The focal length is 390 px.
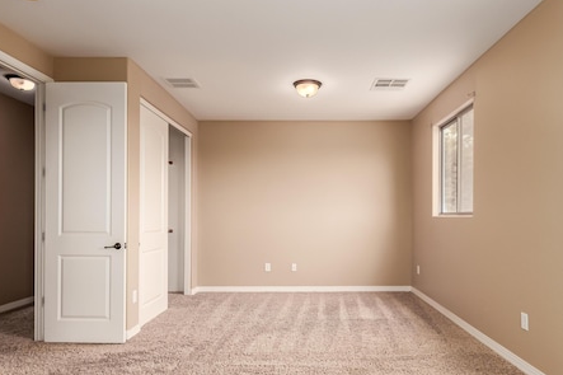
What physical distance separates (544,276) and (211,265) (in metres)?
4.63

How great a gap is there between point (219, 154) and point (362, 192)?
2.30m

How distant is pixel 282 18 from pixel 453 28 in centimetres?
133

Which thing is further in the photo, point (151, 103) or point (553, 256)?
point (151, 103)

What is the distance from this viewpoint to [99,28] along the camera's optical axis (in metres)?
3.34

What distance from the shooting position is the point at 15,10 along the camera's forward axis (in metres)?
3.11

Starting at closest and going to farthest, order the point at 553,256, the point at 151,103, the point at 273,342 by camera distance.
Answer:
1. the point at 553,256
2. the point at 273,342
3. the point at 151,103

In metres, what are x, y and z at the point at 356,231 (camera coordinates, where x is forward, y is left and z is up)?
(5.99, -1.17, -0.70)

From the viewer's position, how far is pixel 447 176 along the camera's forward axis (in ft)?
15.8

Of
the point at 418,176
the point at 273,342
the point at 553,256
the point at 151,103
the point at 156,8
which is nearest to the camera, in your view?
the point at 553,256

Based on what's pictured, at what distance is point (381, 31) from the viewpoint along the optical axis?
10.4 ft

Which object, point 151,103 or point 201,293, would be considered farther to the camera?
point 201,293

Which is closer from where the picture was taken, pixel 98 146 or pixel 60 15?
pixel 60 15

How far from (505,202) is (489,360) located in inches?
49.7

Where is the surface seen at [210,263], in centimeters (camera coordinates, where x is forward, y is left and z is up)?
(611, 109, -120)

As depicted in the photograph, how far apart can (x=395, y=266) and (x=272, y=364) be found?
3.47 metres

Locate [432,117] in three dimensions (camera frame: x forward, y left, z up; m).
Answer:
(5.02, -1.95, 0.89)

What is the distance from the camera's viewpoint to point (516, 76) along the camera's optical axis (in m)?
2.98

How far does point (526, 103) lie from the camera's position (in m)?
2.82

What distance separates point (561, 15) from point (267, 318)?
3757 mm

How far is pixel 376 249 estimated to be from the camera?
19.5ft

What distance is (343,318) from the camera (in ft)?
14.2

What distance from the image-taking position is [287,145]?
615cm
